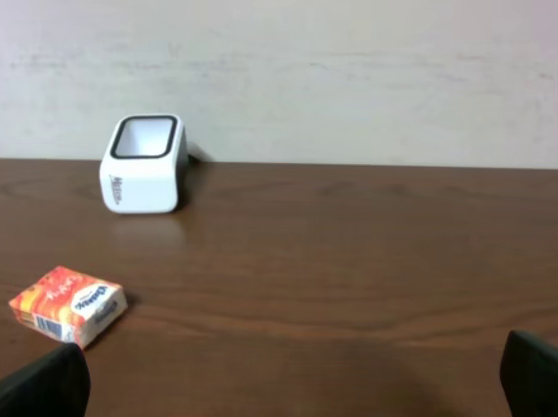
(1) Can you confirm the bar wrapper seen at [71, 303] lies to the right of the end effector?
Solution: no
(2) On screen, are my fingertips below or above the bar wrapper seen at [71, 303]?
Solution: below
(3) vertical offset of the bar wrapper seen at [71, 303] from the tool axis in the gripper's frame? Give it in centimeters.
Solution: down 11.2 centimeters
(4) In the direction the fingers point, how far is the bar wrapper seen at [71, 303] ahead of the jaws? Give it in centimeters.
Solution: 18.5 centimeters
